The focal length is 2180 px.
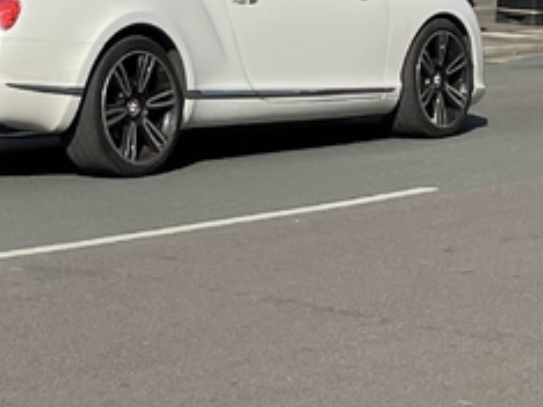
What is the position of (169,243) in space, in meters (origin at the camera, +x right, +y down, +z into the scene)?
(-0.45, 0.18, 9.68)

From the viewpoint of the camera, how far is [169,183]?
1180 centimetres

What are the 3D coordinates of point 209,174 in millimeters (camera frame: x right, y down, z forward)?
(-352, -163, 12291)

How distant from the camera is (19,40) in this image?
443 inches

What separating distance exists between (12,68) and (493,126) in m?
4.85

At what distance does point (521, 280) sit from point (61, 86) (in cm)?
337

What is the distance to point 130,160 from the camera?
11.9 meters

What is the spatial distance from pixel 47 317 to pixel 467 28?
6.98 meters

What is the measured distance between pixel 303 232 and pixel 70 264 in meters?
1.44

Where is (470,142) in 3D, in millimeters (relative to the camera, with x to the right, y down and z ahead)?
(1281, -395, 14081)

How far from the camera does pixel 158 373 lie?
7.13 metres

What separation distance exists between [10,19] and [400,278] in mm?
3230

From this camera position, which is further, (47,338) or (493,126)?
(493,126)

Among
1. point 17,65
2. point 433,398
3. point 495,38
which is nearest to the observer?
point 433,398

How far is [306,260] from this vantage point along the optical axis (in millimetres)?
9340

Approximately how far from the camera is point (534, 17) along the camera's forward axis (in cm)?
2644

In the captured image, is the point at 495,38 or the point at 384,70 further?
the point at 495,38

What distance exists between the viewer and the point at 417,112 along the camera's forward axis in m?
14.0

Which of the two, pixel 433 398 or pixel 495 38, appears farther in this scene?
pixel 495 38

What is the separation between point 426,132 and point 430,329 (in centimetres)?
632

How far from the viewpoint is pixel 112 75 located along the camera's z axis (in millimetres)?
11668

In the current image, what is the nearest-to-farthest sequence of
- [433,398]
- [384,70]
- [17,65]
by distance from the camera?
[433,398] → [17,65] → [384,70]

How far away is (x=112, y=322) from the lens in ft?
25.9
